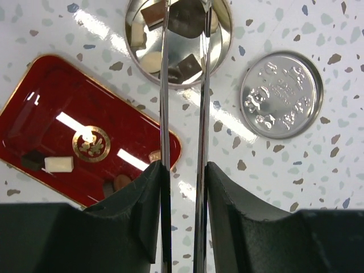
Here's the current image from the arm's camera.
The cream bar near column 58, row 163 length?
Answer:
38 mm
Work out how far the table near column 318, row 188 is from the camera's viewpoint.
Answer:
395 mm
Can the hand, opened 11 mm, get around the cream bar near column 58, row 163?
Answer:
nope
